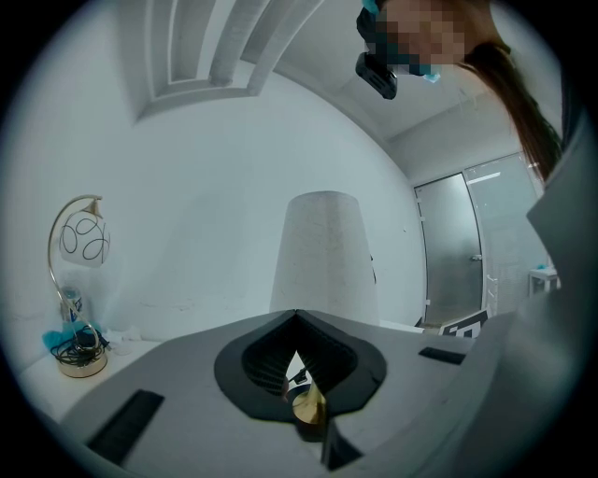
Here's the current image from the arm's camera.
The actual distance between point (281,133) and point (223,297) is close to 85.1 cm.
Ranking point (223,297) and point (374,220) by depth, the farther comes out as point (374,220).
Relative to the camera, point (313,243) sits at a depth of 15.7 cm.
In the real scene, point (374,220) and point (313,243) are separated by 108.7 cm, point to point.
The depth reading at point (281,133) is 67.2 cm.
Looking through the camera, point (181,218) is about 40.0 cm away.
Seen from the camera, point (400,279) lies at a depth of 125.6 cm.
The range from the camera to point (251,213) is 54.2 cm.
